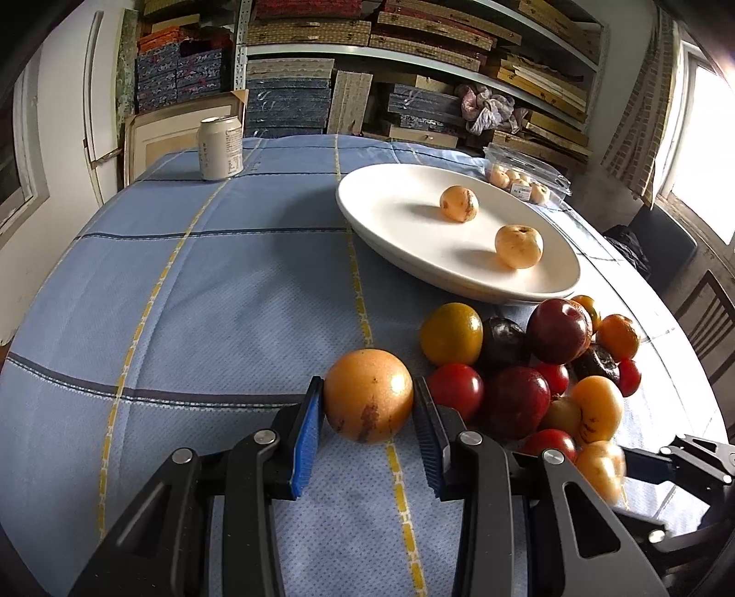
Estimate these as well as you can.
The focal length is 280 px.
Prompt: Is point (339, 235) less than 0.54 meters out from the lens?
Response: Yes

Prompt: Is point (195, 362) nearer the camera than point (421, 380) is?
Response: No

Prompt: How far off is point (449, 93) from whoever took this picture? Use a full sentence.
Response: In camera coordinates, point (449, 93) has a depth of 1.102 meters.

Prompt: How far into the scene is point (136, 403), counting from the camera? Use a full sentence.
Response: The depth of point (136, 403) is 0.113 meters.

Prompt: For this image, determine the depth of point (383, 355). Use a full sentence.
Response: The image puts point (383, 355) at a depth of 0.116 meters.

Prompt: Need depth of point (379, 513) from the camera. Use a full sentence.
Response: Point (379, 513) has a depth from the camera of 0.104 meters.

